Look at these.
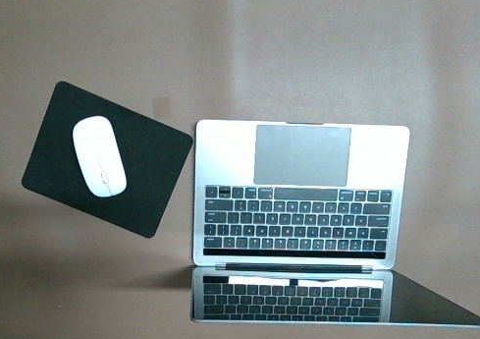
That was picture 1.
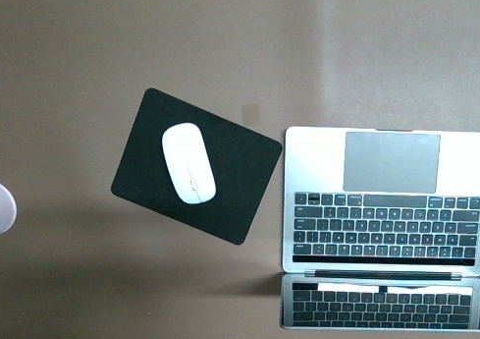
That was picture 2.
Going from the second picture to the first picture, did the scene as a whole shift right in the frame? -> no
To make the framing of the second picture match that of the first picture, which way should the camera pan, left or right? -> right
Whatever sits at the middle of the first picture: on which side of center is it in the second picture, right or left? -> right
